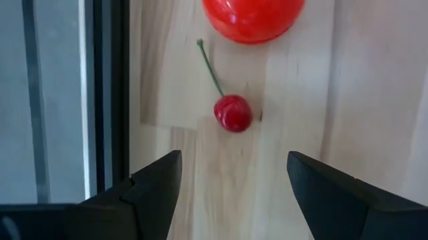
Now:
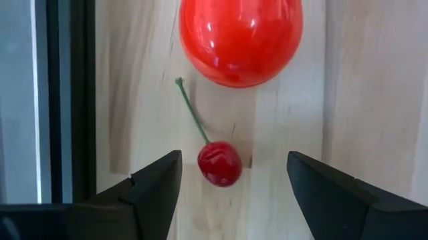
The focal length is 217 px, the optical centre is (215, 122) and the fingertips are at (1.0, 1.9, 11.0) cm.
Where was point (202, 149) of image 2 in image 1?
[218, 100]
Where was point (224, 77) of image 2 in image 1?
[239, 33]
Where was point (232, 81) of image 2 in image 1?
[246, 37]
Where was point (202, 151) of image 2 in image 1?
[218, 102]
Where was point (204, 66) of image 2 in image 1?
[221, 24]
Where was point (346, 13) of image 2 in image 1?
out of view
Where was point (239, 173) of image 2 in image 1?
[249, 121]
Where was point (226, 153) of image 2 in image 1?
[239, 104]
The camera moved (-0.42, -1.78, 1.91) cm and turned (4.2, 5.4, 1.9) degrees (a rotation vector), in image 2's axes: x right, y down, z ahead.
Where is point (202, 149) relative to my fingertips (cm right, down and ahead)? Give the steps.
Match in image 1: (218, 100)
Lens distortion: small
Corrected for the turn = (218, 100) rotated by (-4.2, -5.4, -1.9) degrees = (197, 116)
Parallax in y = 116 − 149 = -33 px
Pixels from centre = 116 − 122 = -6 px
Depth = (focal length × move down − pixels from centre × move ahead) / parallax = (217 × (-1.78) − (-6) × 1.91) / (-33) = (-386.26 − (-11.46)) / (-33) = -374.8 / (-33) = 11.4 cm
Right of the camera = (x − centre x) × depth / focal length = (202 − 215) × 11.4 / 217 = -0.7 cm
Down from the camera = (y − centre y) × depth / focal length = (149 − 122) × 11.4 / 217 = 1.4 cm
From the fingertips = (right, down, depth) − fingertips = (-0.7, 1.4, 11.4) − (1.0, 1.9, 11.0) = (-1.7, -0.5, 0.4) cm
Between the fingers? yes
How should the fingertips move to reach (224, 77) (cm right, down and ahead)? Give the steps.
Match in image 1: (239, 33)
Lens distortion: small
Corrected for the turn = (239, 33) rotated by (-4.2, -5.4, -1.9) degrees = (215, 51)
Parallax in y = 51 − 77 = -26 px
Pixels from centre = 51 − 122 = -71 px
Depth = (focal length × move down − pixels from centre × move ahead) / parallax = (217 × (-1.78) − (-71) × 1.91) / (-26) = (-386.26 − (-135.61)) / (-26) = -250.65 / (-26) = 9.6 cm
Right of the camera = (x − centre x) × depth / focal length = (224 − 215) × 9.6 / 217 = 0.4 cm
Down from the camera = (y − centre y) × depth / focal length = (77 − 122) × 9.6 / 217 = -2.0 cm
From the fingertips = (right, down, depth) − fingertips = (0.4, -2.0, 9.6) − (1.0, 1.9, 11.0) = (-0.6, -3.9, -1.4) cm
Between the fingers? no
